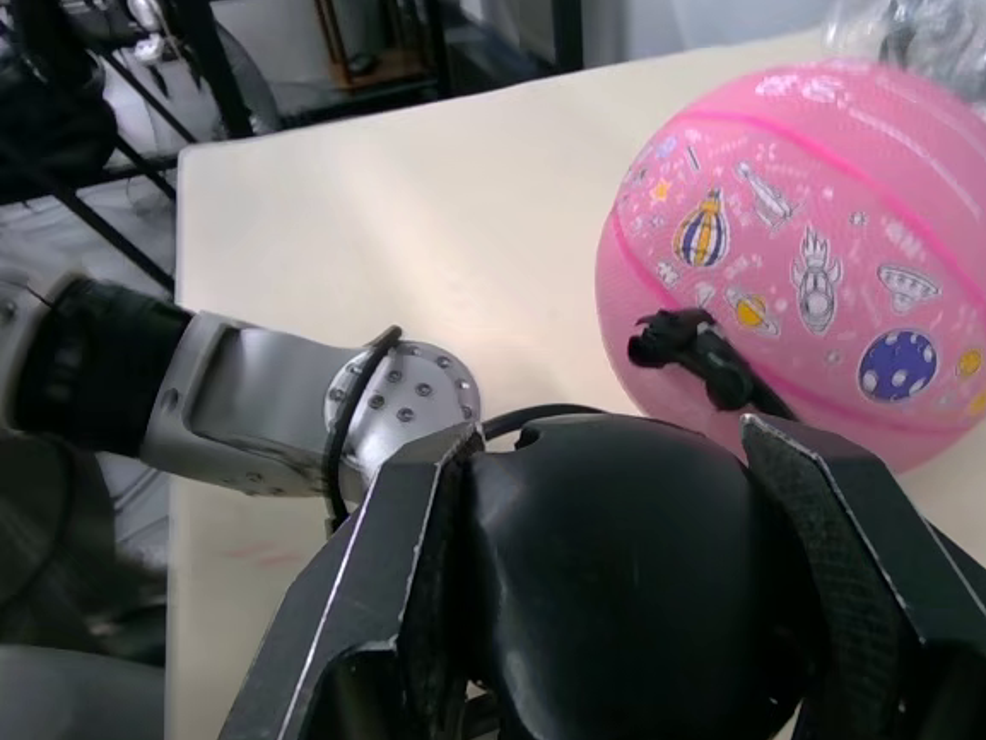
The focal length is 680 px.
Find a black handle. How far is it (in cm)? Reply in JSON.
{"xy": [626, 607], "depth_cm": 6.7}
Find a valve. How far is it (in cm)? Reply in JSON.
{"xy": [675, 346], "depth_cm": 20.5}
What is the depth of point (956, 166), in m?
0.215
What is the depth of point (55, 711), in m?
0.332
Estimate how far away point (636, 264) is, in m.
0.242
